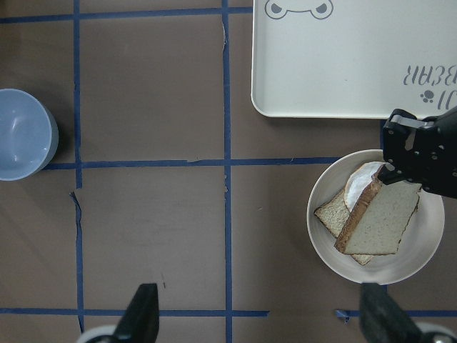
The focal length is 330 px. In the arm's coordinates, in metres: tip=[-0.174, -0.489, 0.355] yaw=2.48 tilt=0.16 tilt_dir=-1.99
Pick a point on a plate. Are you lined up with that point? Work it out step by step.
Plate: at (423, 235)
Where the gripper would land: (249, 218)
Gap right in the image ≈ 0.259 m
Gap up in the image ≈ -0.029 m
Image right, in the arm's axes = (cos(yaw), sin(yaw)) = (cos(2.48), sin(2.48)) = (-0.789, 0.614)
Image up, in the arm's axes = (-sin(yaw), cos(yaw)) = (-0.614, -0.789)
Move = gap right * image right + gap up * image up = 0.259 * (-0.789, 0.614) + (-0.029) * (-0.614, -0.789) = (-0.187, 0.182) m
New position = tip + move = (-0.174, -0.489) + (-0.187, 0.182) = (-0.361, -0.307) m
Distance to move = sqrt((-0.187)^2 + 0.182^2) = 0.261 m
Lined up (within 0.02 m)? 0.261 >= 0.02, so no
